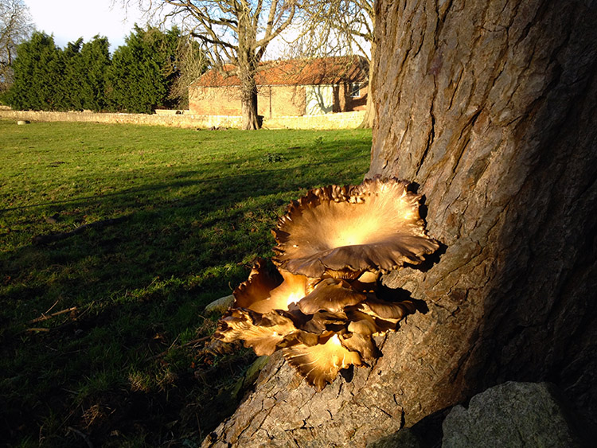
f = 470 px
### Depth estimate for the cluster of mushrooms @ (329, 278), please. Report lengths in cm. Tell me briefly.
From the viewpoint of this photo, the cluster of mushrooms @ (329, 278) is 54.6 cm away.

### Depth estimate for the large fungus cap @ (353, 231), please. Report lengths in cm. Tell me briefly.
From the viewpoint of this photo, the large fungus cap @ (353, 231) is 55.7 cm away.

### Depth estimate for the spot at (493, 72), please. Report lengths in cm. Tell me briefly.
From the viewpoint of this photo, the spot at (493, 72) is 53.7 cm away.

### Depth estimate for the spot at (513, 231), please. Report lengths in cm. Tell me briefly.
From the viewpoint of this photo, the spot at (513, 231) is 54.1 cm away.

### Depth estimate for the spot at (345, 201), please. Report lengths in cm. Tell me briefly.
From the viewpoint of this photo, the spot at (345, 201) is 55.8 cm away.

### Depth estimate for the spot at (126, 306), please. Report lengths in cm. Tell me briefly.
From the viewpoint of this photo, the spot at (126, 306) is 74.9 cm away.

